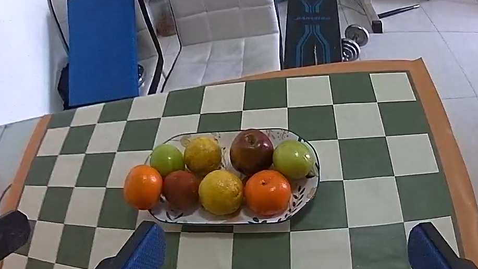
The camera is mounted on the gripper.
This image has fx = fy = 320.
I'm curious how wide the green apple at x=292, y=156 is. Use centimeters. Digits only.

5.4

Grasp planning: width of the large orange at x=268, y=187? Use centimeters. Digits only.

6.1

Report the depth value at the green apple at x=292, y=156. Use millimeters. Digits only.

429

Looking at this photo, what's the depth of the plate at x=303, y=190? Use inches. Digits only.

17.4

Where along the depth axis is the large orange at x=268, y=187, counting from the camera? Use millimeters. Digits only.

405

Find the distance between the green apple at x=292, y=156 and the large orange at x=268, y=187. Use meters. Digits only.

0.054

